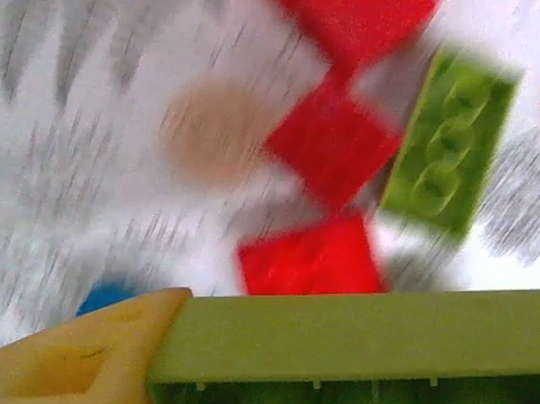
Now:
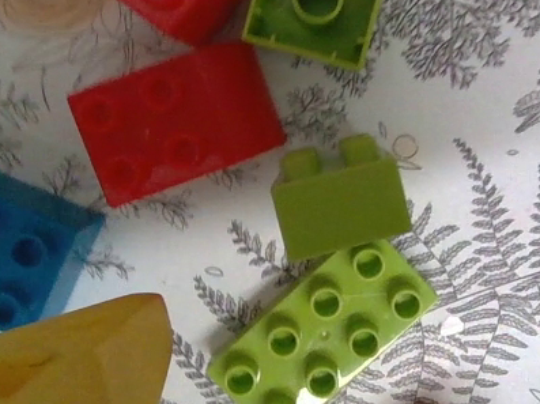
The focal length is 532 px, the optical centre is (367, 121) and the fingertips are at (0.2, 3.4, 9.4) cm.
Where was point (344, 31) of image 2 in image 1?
[450, 212]
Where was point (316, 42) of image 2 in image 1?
[430, 218]
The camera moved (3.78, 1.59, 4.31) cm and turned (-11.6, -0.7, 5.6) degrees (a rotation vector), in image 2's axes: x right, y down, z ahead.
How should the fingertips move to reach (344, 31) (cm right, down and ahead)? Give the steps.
Same point in image 1: (450, 212)
Lens distortion: small
Corrected for the turn = (450, 212) rotated by (11.6, 0.7, -5.6) degrees = (459, 95)
Parallax in x = 459 − 344 = 115 px
Pixels from centre = 459 − 367 = 92 px
Depth = (focal length × move right − pixels from centre × move ahead) ÷ parallax = (532 × 3.78 − 92 × 4.31) ÷ 115 = (2010.96 − 396.52) ÷ 115 = 1614.44 ÷ 115 = 14.0 cm
Right of the camera = (x − centre x) × depth ÷ focal length = (344 − 367) × 14.0 ÷ 532 = -0.6 cm
Down from the camera = (y − centre y) × depth ÷ focal length = (31 − 121) × 14.0 ÷ 532 = -2.4 cm
Offset = (right, down, depth) − fingertips = (-0.6, -2.4, 14.0) − (0.2, 3.4, 9.4) = (-0.8, -5.8, 4.6) cm
Between the fingers? no
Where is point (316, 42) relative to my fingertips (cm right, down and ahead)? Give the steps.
Same point in image 1: (430, 218)
Lens distortion: small
Corrected for the turn = (430, 218) rotated by (11.6, 0.7, -5.6) degrees = (439, 103)
Parallax in x = 439 − 316 = 123 px
Pixels from centre = 439 − 367 = 72 px
Depth = (focal length × move right − pixels from centre × move ahead) ÷ parallax = (532 × 3.78 − 72 × 4.31) ÷ 123 = (2010.96 − 310.32) ÷ 123 = 1700.64 ÷ 123 = 13.8 cm
Right of the camera = (x − centre x) × depth ÷ focal length = (316 − 367) × 13.8 ÷ 532 = -1.3 cm
Down from the camera = (y − centre y) × depth ÷ focal length = (42 − 121) × 13.8 ÷ 532 = -2.0 cm
Offset = (right, down, depth) − fingertips = (-1.3, -2.0, 13.8) − (0.2, 3.4, 9.4) = (-1.5, -5.4, 4.4) cm
Between the fingers? no
